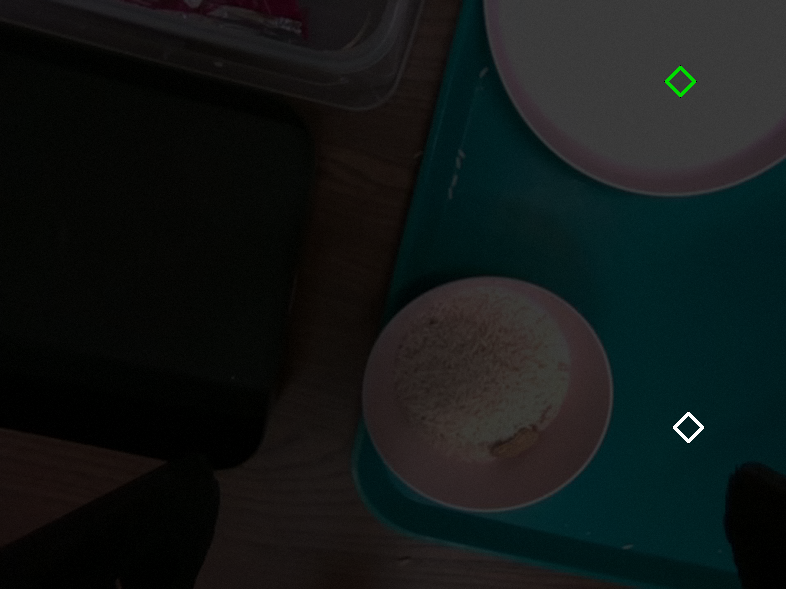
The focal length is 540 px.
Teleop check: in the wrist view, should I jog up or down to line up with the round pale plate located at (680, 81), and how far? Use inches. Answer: 2.0 inches up
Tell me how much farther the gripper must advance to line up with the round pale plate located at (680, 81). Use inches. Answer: 8.7 inches
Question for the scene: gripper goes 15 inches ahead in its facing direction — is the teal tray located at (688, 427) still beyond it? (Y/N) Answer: N
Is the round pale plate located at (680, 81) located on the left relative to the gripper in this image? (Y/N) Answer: N
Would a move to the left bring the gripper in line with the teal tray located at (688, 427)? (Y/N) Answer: N
